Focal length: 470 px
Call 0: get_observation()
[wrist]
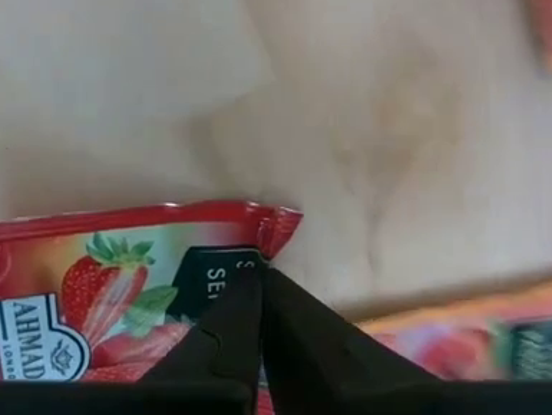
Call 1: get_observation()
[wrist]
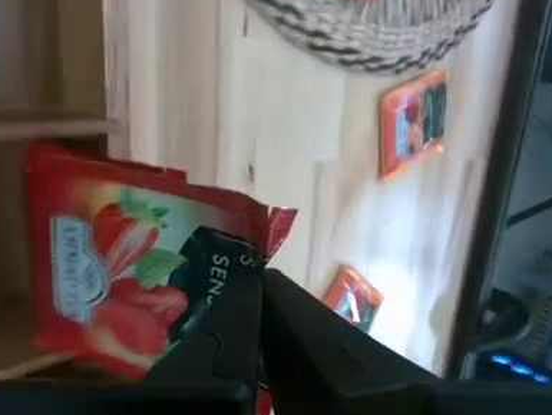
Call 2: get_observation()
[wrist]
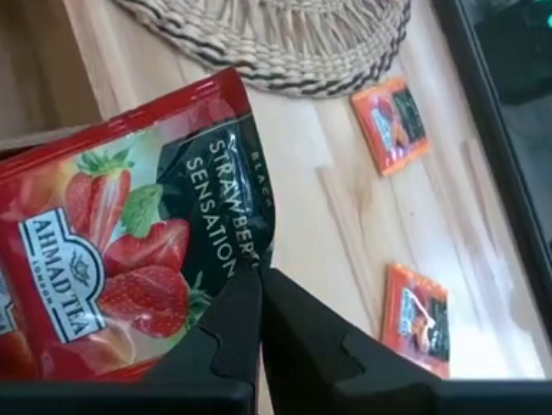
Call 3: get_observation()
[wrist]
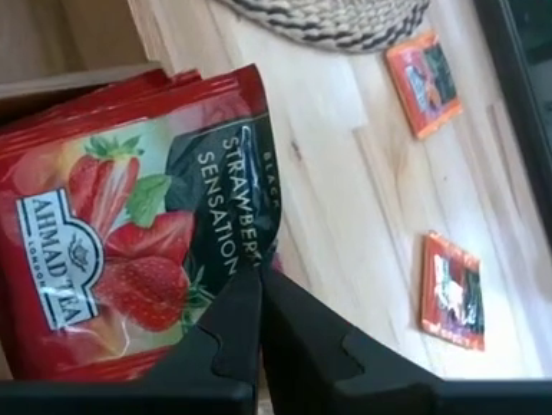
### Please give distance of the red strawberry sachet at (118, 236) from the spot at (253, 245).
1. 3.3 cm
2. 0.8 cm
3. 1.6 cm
1

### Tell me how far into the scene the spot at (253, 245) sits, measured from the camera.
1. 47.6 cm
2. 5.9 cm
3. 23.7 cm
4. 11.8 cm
4

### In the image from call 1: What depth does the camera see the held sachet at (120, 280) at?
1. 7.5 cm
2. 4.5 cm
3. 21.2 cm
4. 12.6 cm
4

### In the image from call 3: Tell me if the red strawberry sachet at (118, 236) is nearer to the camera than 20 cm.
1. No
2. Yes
2

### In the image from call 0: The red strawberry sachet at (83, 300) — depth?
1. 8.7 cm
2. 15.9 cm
1

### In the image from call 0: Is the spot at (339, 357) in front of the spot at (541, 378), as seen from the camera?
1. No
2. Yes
2

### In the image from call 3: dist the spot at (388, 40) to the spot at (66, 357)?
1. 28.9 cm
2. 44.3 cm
1

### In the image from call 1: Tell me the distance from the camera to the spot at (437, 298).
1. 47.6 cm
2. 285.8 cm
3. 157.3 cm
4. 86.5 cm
1

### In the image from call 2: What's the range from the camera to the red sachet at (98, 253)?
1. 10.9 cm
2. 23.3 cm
1

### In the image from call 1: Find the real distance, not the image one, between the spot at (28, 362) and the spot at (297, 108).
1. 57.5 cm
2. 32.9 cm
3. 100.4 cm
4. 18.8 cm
4

